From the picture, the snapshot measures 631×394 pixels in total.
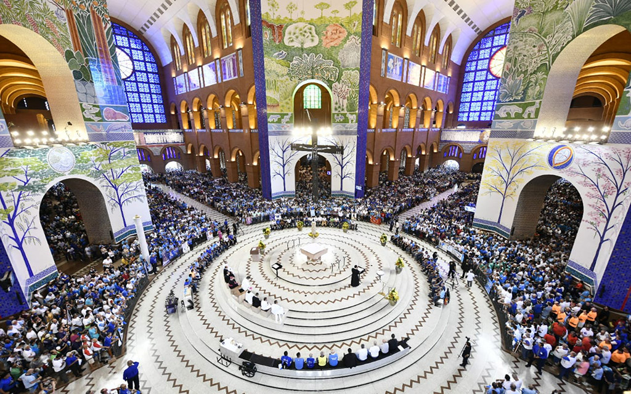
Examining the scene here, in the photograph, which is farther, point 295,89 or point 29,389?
point 295,89

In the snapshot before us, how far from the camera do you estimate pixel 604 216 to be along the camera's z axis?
10.7 metres

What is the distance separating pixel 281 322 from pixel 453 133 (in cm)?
3533

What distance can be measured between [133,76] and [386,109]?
107 ft

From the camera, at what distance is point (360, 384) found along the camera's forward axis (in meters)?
7.66

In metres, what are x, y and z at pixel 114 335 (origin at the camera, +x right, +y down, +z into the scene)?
(-6.90, 4.78, 8.73)

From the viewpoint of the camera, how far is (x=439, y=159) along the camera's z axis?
3681 cm

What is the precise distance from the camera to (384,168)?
34.7 m

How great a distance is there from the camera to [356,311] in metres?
10.1

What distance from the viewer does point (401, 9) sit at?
24.2m

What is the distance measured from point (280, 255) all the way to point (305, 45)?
56.1 feet

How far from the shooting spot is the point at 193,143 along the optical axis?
35.0 metres

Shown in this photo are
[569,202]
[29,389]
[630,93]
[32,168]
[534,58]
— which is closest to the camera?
[29,389]

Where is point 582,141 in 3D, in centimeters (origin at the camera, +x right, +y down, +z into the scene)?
(1216, -251, 1155)

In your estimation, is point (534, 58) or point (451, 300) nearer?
point (451, 300)

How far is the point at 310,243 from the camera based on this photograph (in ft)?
48.0

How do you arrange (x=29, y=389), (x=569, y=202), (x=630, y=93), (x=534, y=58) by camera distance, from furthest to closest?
1. (x=569, y=202)
2. (x=534, y=58)
3. (x=630, y=93)
4. (x=29, y=389)

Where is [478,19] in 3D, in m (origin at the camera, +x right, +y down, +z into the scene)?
(18.70, -20.39, 29.09)

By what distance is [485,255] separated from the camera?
13391mm

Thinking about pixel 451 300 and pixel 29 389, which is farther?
pixel 451 300

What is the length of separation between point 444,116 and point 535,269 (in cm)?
2989

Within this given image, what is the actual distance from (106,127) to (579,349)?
74.7ft

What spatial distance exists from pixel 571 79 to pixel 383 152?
1631 centimetres
